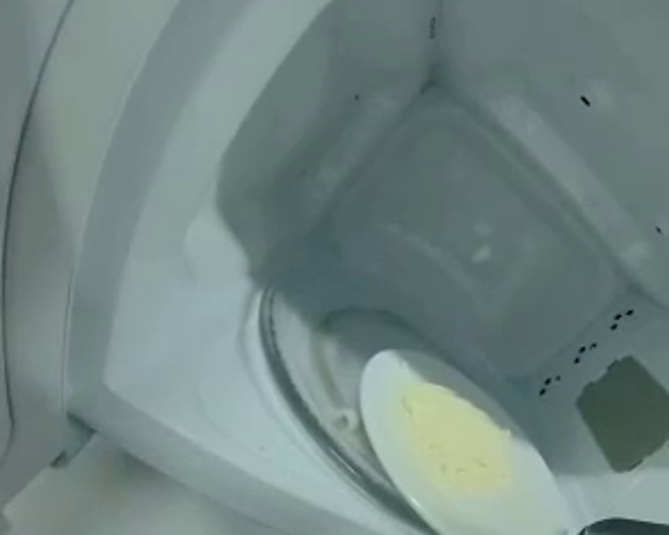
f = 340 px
Depth check: which is nearer the camera, point [593, 354] or point [295, 352]?
point [295, 352]
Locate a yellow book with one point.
can't see any yellow book
is there a round turntable here
Write 1 for yes and 0 for no.
1
Is point [382, 125] nearer the camera than point [214, 391], or is it the reverse?
point [214, 391]
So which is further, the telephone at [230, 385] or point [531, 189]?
not in the image
